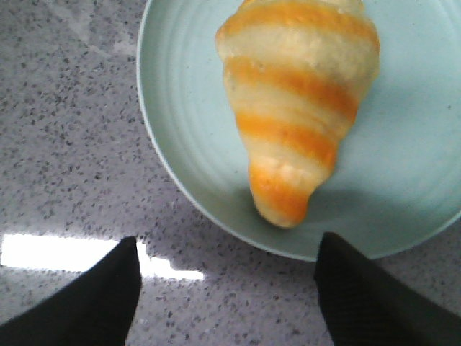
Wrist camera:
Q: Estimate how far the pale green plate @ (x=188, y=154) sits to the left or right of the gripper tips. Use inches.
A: Left: 1.0 in.
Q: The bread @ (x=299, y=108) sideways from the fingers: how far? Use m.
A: Right: 0.031 m.
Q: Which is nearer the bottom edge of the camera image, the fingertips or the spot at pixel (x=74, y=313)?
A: The spot at pixel (x=74, y=313).
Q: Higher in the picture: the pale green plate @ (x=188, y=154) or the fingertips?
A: The pale green plate @ (x=188, y=154).
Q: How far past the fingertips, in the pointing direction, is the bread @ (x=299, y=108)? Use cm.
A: Approximately 6.4 cm.
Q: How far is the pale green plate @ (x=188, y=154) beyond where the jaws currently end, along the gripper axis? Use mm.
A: Approximately 88 mm.
